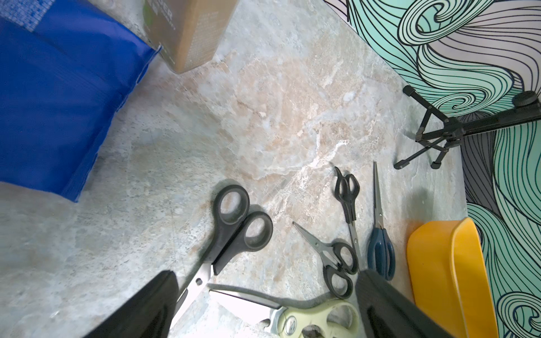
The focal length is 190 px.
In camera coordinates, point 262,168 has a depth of 0.197 meters.
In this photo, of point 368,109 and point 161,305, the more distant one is point 368,109.
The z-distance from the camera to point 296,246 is 0.208 meters.
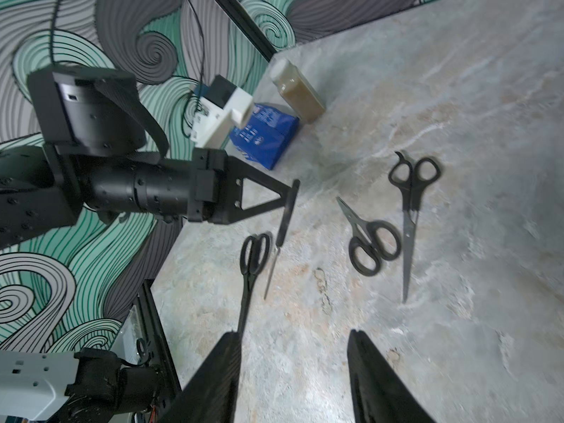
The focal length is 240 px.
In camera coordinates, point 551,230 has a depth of 0.178 meters.
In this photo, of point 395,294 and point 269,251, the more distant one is point 269,251.
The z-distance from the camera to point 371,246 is 0.268 meters.
